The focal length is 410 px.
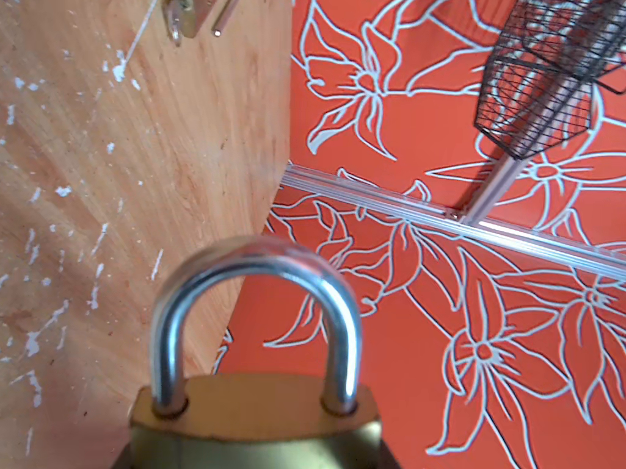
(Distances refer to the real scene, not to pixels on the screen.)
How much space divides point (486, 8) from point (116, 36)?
1.647 feet

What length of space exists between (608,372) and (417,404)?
0.341m

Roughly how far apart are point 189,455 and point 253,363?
2.408 ft

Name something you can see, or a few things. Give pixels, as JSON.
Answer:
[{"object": "steel shackle", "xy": [257, 281]}]

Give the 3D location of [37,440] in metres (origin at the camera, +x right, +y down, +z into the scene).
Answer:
(-0.179, 0.125, 0.244)

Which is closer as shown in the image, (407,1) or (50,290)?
(50,290)

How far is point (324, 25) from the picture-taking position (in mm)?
628

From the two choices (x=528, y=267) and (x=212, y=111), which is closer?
(x=212, y=111)

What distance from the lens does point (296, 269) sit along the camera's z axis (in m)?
0.070

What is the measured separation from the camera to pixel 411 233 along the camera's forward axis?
3.020ft

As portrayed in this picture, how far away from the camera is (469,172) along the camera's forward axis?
81.8cm

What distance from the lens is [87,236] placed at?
24.1 centimetres

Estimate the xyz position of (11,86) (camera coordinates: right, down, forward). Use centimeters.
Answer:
(-13.2, -6.1, 16.0)

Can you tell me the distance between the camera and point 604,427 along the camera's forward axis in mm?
779

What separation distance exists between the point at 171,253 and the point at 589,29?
543 mm

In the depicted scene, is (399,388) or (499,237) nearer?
(399,388)

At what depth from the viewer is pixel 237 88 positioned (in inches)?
17.52

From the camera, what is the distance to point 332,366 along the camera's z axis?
0.078 metres
